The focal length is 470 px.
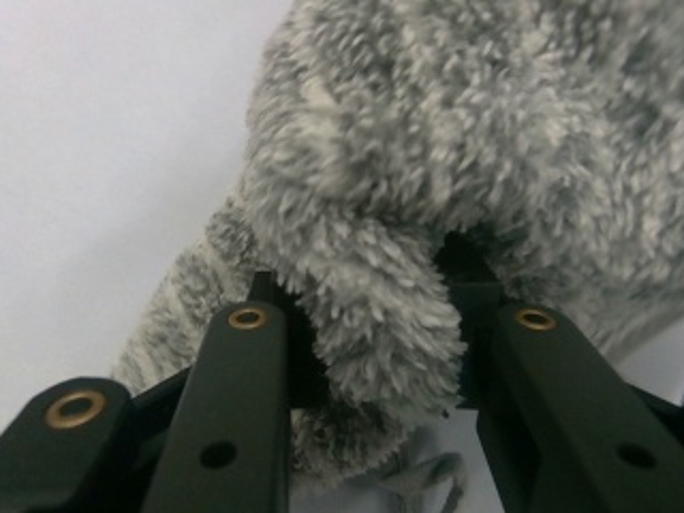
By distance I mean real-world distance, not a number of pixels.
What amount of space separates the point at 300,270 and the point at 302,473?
45 mm

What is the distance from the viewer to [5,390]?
6.15 inches

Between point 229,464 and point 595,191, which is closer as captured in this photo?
point 229,464

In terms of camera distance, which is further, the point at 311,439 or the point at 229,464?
the point at 311,439

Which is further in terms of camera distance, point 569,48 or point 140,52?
point 140,52

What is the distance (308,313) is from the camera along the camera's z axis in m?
0.081

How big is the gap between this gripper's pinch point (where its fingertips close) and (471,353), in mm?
35

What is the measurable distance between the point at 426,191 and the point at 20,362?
0.159m

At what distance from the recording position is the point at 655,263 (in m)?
0.093

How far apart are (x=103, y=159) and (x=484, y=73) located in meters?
0.173

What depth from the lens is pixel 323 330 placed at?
0.079 m

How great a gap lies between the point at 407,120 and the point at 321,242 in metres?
0.025

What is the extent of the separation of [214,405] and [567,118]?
7.7 cm

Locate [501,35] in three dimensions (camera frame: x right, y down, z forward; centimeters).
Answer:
(2.8, -4.0, 8.3)

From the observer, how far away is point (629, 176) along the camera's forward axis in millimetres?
89

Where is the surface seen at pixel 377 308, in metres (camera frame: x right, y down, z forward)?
(0.006, 0.009, 0.076)

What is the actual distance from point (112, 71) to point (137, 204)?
3.05 inches

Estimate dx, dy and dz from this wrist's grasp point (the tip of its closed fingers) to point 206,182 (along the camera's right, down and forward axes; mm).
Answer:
(-65, -33, 83)

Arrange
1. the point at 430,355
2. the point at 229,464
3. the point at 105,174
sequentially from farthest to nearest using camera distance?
the point at 105,174, the point at 430,355, the point at 229,464

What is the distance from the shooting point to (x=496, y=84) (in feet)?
0.265

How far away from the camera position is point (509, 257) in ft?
0.303

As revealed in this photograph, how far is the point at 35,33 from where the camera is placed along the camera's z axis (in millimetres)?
228

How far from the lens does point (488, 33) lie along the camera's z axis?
0.082 meters

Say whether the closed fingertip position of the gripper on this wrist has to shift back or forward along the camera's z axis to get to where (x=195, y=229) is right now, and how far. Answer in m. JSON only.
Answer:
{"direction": "forward", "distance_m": 0.074}

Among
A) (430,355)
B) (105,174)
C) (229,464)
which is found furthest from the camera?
(105,174)

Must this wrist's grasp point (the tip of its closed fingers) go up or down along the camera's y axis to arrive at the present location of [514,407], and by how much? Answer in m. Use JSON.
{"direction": "down", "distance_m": 0.021}

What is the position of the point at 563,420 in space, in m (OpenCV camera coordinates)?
(0.027, 0.020, 0.056)
